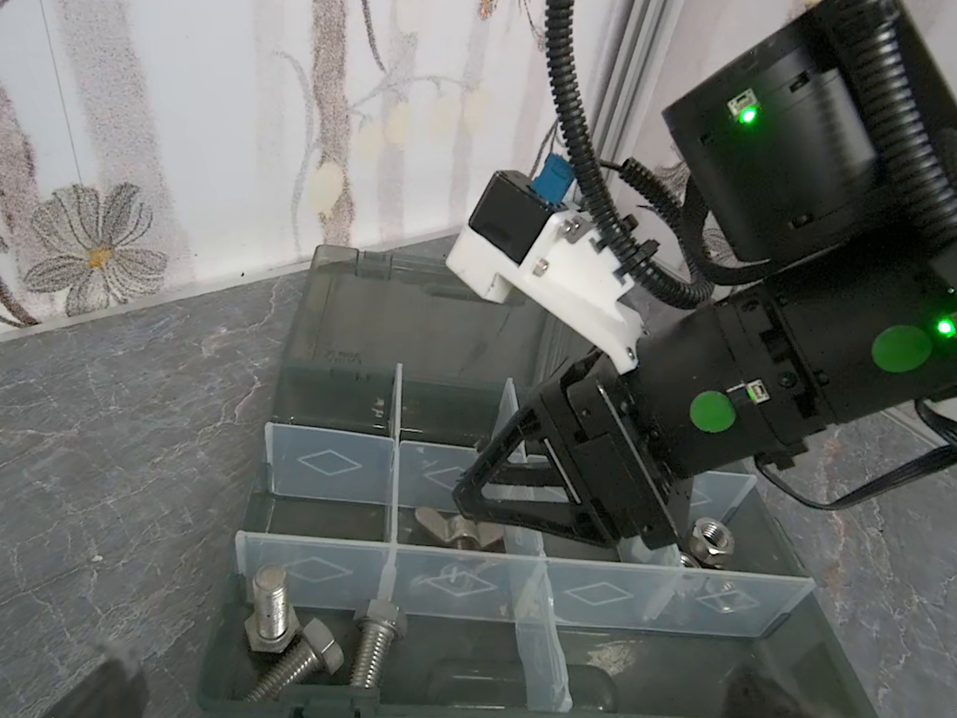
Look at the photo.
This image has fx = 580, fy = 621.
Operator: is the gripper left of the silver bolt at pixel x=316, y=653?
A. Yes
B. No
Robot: B
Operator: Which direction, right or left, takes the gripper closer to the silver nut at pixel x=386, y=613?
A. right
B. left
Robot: B
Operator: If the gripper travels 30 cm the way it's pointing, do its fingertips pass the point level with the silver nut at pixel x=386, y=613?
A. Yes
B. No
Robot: A
